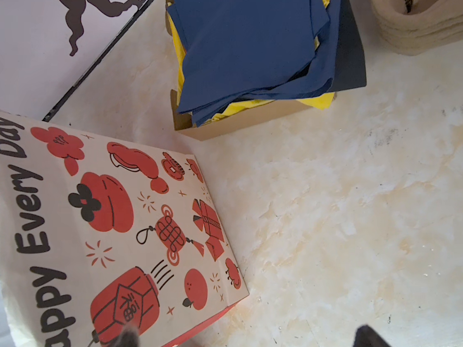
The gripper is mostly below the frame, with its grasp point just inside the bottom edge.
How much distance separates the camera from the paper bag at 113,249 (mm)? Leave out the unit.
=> 220
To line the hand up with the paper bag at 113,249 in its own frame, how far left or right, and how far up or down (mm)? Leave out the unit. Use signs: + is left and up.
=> 101, -55
